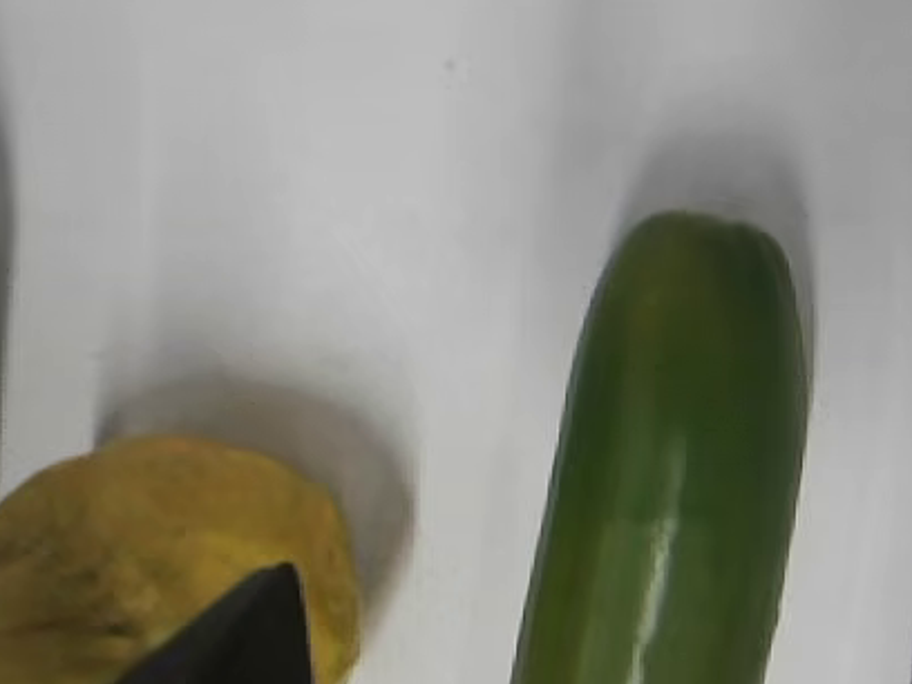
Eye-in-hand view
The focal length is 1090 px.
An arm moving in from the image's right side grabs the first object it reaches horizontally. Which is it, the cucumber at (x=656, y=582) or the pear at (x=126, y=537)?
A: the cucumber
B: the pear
A
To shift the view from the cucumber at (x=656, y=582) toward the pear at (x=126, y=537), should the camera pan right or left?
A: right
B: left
B
